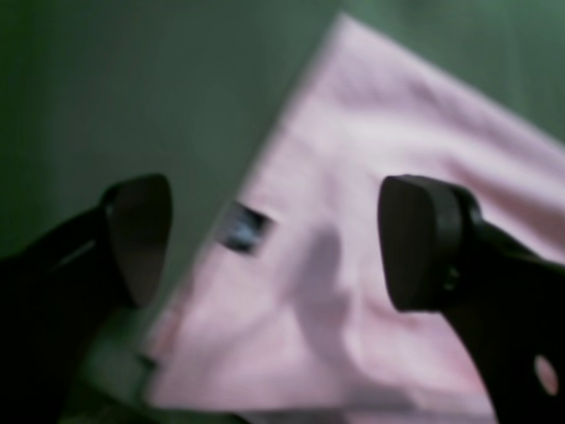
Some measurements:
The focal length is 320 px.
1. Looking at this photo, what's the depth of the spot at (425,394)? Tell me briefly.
14.7 centimeters.
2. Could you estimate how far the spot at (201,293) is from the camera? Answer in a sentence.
The camera is 14.2 centimeters from the spot at (201,293).
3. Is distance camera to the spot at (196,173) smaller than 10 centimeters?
No.
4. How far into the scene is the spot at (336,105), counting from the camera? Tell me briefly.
Depth: 15.4 centimeters.
